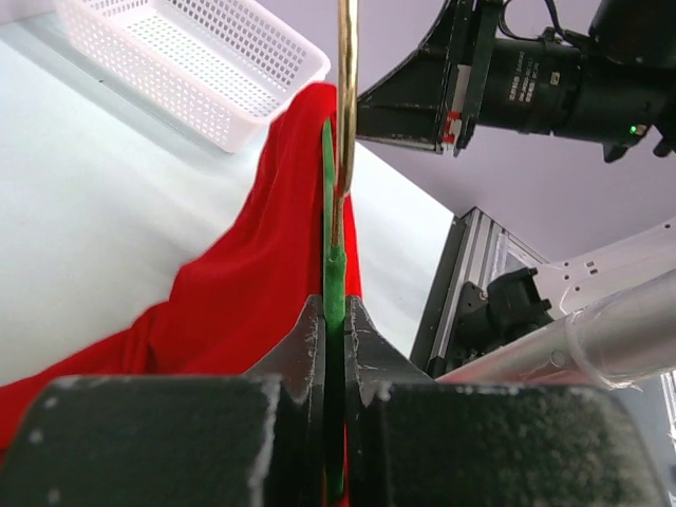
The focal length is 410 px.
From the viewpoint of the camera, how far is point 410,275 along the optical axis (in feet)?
2.144

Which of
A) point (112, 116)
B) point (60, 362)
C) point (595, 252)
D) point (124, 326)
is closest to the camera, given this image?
point (60, 362)

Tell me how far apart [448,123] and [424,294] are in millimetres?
411

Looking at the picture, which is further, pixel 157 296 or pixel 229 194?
pixel 229 194

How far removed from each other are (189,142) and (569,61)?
1.608 ft

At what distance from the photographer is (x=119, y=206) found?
48.3cm

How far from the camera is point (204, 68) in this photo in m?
0.684

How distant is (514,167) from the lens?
2.517ft

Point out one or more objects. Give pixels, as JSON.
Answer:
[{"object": "red cloth", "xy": [255, 265]}]

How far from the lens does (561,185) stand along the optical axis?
2.480ft

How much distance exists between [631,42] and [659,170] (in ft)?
1.945

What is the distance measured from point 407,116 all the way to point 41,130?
45.5 centimetres

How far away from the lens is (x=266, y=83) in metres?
0.727

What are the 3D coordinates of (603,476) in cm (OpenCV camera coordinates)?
(1.9, 1.6, 3.0)

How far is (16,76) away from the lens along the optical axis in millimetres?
510

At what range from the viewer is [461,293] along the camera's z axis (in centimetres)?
67.5

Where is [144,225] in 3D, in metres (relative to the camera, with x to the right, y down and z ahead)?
(-0.233, -0.037, 0.484)

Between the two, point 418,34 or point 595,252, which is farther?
point 418,34
